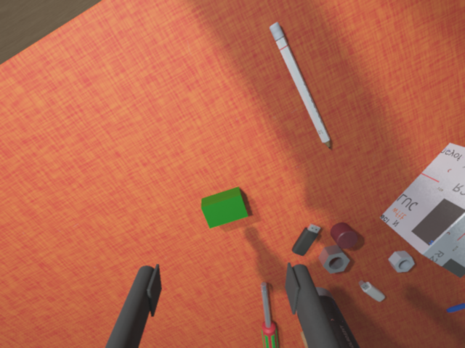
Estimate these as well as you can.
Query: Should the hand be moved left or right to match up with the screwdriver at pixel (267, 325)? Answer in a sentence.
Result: For alignment with the screwdriver at pixel (267, 325), the direction of travel is right.
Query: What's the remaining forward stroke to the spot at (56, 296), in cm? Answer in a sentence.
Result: In the pointing direction, the distance still to close between the jaws and the spot at (56, 296) is 17.2 centimetres.
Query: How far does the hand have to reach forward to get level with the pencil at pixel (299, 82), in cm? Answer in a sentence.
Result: The axial distance from the jaws to the pencil at pixel (299, 82) is 17.6 centimetres.
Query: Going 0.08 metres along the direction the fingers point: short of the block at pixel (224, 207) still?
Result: Yes
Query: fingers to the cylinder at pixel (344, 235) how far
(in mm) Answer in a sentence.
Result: From the fingertips, the distance to the cylinder at pixel (344, 235) comes to 243 millimetres.
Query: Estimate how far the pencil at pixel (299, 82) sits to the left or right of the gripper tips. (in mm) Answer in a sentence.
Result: The left-right offset of the pencil at pixel (299, 82) with respect to the end effector is 78 millimetres right.
